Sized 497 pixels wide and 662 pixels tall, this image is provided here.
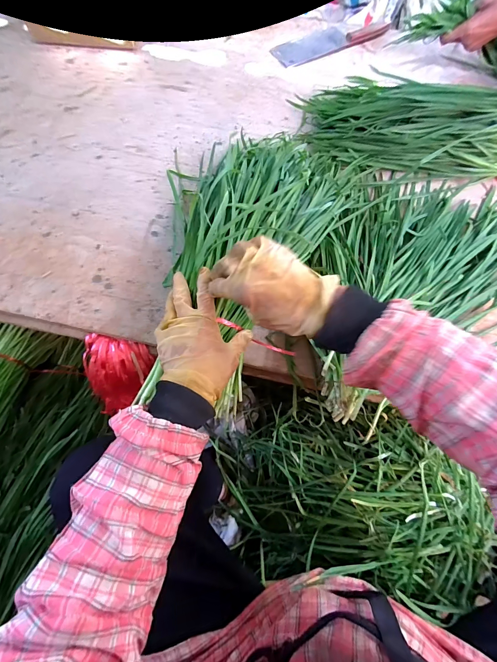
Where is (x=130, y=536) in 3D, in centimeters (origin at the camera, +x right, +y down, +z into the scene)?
(-9.2, 16.2, 23.4)

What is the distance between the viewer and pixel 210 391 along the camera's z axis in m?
0.299

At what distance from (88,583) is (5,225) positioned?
0.535m

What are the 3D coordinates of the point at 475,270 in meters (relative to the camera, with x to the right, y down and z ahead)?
(0.355, -0.095, 0.468)

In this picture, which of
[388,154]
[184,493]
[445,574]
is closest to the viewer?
[184,493]

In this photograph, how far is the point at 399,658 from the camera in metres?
0.276

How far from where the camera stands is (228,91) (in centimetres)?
63.1

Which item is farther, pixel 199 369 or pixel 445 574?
pixel 445 574

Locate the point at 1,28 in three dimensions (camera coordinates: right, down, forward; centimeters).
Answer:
(-56.6, -69.5, 68.4)

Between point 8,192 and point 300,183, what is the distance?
504mm

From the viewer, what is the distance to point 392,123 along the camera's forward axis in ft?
1.773

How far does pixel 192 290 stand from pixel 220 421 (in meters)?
0.400

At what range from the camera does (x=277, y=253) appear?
11.84 inches

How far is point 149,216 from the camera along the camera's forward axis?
51.2 cm

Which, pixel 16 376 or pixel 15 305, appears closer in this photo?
pixel 15 305

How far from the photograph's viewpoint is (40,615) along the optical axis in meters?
0.206

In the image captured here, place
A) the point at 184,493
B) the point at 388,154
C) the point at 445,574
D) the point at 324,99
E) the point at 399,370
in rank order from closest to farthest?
the point at 399,370
the point at 184,493
the point at 445,574
the point at 388,154
the point at 324,99

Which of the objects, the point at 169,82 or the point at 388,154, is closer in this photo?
the point at 388,154

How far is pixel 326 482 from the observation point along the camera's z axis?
502 mm

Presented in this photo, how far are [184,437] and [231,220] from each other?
0.277 m

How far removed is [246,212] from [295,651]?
0.495m

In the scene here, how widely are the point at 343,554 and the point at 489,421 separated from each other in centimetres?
38.4

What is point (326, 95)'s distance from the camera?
614 millimetres
